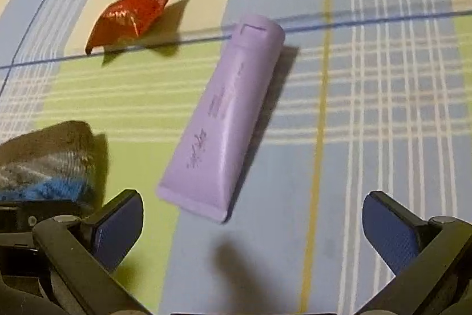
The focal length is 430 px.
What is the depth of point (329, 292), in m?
0.165
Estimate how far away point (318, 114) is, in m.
0.216
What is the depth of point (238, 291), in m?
0.179
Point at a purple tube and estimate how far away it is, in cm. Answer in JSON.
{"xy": [204, 167], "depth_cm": 20.9}
